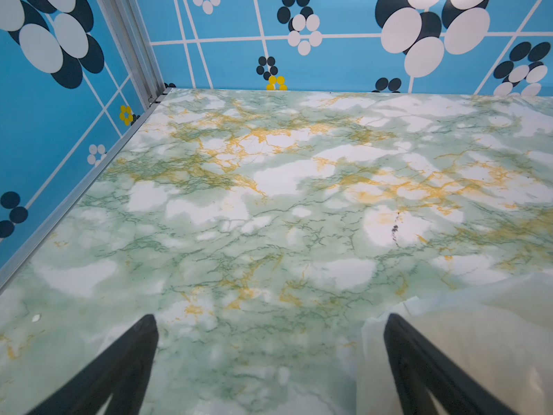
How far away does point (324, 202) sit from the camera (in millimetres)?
234

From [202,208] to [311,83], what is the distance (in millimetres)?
304

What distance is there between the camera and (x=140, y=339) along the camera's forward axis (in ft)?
0.27

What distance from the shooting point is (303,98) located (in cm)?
36.2

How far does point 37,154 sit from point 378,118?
1.425 ft

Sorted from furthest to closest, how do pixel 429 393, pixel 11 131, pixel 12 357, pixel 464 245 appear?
pixel 11 131 > pixel 464 245 > pixel 12 357 > pixel 429 393

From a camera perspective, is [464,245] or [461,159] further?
[461,159]

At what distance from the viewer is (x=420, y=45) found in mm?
352

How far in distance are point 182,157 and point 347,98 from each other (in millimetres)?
261

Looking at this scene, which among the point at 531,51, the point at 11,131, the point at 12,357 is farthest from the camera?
the point at 531,51

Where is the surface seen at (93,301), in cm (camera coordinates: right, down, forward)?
(-14.0, 6.7, 17.8)

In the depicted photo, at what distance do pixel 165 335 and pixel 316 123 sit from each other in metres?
0.28

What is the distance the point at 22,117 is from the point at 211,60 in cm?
27.0

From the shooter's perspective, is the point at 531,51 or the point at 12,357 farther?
the point at 531,51

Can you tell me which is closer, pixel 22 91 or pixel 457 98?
pixel 22 91

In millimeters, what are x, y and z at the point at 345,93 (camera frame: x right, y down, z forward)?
(111, -172, 368)

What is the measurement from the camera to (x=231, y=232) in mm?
215

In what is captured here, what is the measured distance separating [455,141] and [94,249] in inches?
16.02

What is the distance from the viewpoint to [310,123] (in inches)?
12.54

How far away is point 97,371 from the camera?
0.217 ft

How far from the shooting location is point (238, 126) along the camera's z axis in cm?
31.8

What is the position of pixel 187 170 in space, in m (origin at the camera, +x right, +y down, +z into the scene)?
(-0.103, -0.041, 0.265)

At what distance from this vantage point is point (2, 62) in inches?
8.69
